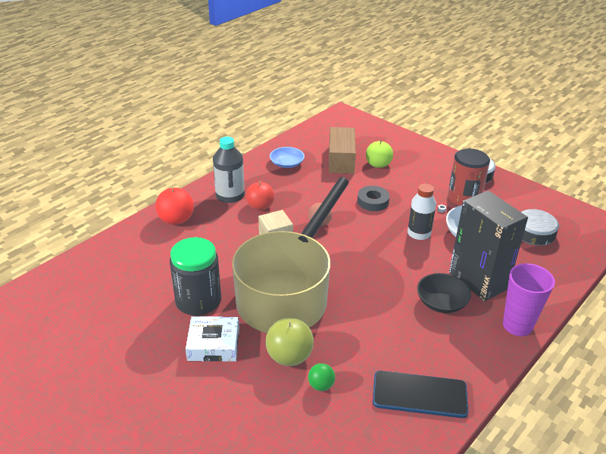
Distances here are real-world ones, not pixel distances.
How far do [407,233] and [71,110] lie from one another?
215.1 centimetres

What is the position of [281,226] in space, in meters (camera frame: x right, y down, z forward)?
(-0.042, -0.001, 1.310)

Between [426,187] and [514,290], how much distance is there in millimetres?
301

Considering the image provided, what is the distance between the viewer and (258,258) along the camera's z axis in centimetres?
124.8

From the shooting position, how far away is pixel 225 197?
1451 millimetres

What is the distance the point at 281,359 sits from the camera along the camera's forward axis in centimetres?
106.8

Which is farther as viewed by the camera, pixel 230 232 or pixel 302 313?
pixel 230 232

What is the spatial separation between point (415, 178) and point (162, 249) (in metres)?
0.597

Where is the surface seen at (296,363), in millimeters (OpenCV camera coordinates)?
(-10, 219, 1077)

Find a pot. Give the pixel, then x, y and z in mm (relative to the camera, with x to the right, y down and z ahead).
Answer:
(285, 272), at (-34, 87, 1277)

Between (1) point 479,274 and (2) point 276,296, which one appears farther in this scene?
(1) point 479,274

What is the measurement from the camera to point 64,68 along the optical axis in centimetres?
337.9

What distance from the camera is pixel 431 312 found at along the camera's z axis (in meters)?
1.206

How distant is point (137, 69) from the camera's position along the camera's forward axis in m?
3.378

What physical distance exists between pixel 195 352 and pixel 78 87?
2.466 metres

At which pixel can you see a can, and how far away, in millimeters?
(539, 228), 1347 millimeters

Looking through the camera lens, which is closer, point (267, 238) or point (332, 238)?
point (267, 238)

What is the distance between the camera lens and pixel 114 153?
275.2cm

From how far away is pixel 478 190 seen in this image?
4.686 ft
